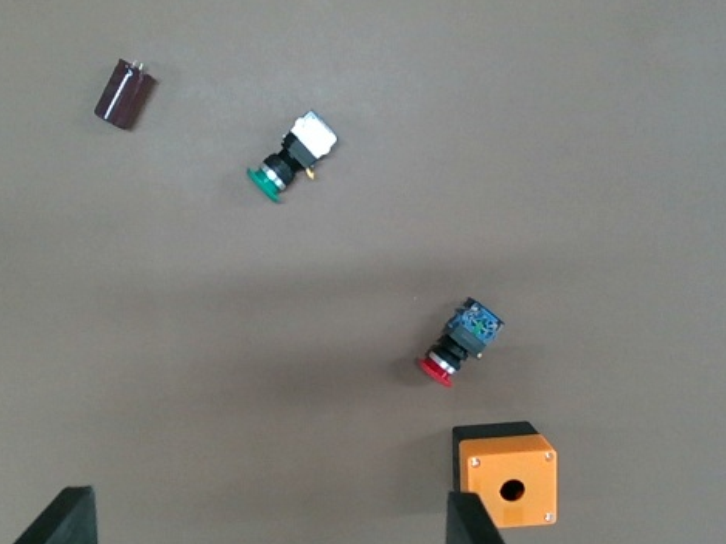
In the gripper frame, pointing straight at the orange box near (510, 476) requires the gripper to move down.
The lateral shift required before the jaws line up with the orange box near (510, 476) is 18 cm to the right.
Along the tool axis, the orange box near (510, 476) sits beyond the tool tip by 33 cm.
